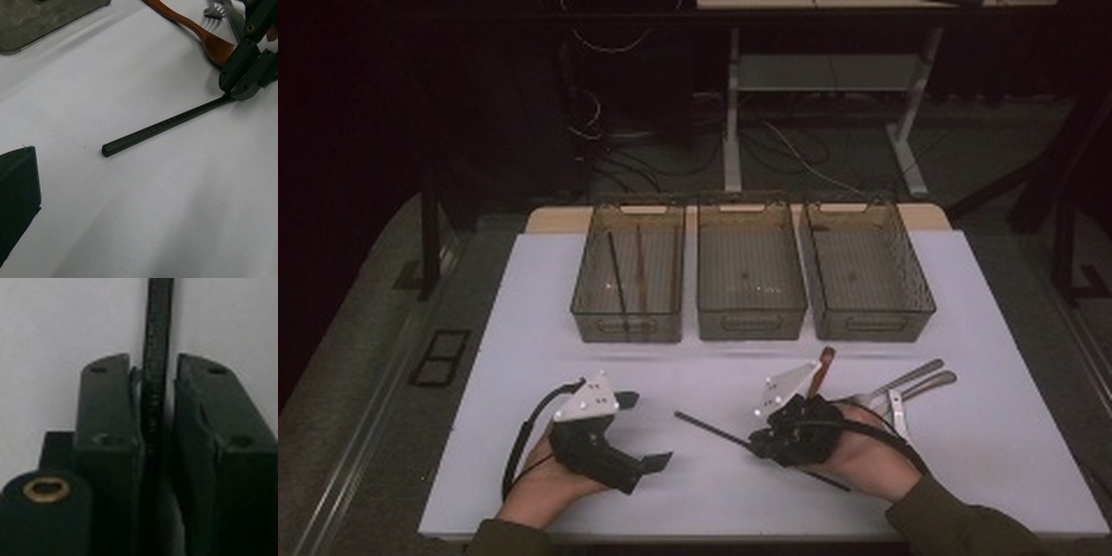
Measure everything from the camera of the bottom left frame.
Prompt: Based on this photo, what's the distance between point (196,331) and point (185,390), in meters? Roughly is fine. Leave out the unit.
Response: 0.03

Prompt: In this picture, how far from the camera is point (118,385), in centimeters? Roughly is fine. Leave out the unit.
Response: 9

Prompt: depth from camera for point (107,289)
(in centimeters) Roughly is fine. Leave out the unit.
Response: 12

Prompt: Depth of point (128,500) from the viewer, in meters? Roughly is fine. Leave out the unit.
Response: 0.07

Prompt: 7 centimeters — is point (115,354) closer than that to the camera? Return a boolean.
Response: False

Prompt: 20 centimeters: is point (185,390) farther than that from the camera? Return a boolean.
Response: False

